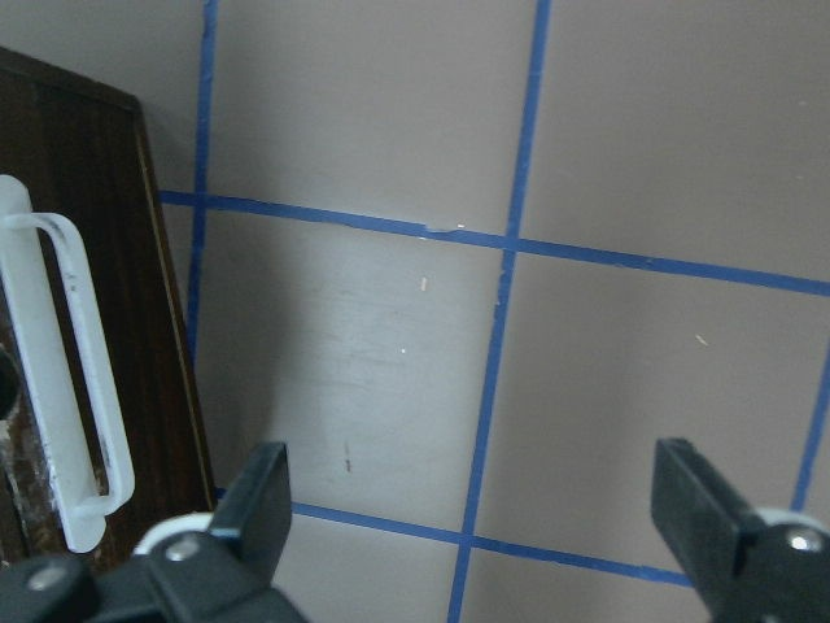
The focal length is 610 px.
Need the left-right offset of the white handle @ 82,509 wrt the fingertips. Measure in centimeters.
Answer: left by 19.9cm
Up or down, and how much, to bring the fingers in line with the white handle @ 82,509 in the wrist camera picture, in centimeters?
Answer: down by 10.2cm
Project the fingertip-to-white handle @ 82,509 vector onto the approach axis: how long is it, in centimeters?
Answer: approx. 14.4cm
